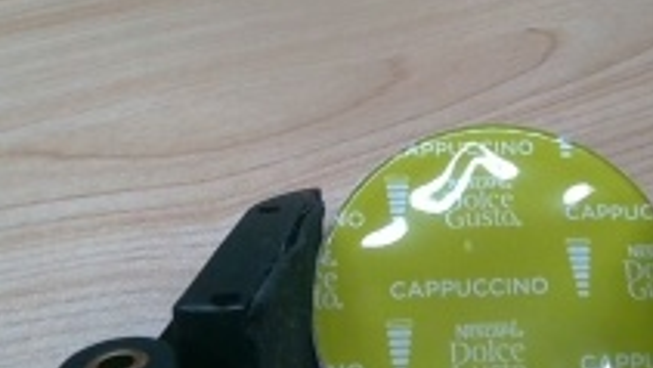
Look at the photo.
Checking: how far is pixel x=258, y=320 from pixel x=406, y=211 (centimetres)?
Close to 2.9 cm.

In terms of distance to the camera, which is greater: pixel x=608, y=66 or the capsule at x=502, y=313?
Pixel x=608, y=66, I'd say.

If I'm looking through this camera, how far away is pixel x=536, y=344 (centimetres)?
Approximately 8.2 cm.

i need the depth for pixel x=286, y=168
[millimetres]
Estimated at 155 mm.

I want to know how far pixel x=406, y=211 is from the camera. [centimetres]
Roughly 9.1 cm from the viewpoint.

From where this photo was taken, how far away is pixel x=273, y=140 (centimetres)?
It's about 16.0 cm away.

